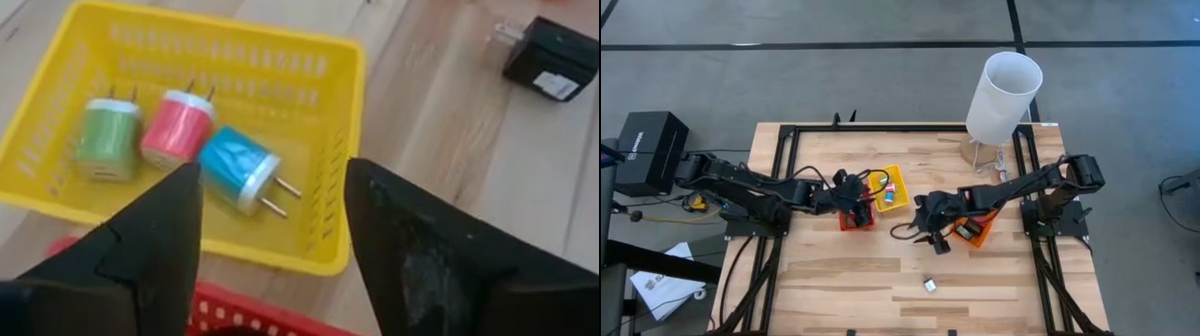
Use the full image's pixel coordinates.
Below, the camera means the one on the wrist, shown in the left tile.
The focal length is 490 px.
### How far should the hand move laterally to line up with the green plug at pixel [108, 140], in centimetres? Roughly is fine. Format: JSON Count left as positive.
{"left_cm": 7}

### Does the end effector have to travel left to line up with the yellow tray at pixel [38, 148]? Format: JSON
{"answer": true}

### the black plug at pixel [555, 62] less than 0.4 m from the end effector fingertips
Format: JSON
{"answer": true}

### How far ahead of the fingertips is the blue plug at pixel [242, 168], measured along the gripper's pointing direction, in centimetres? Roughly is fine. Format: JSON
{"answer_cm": 11}

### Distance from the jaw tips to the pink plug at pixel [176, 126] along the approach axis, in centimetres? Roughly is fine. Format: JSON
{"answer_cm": 13}

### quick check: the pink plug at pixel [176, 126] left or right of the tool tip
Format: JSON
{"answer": "left"}

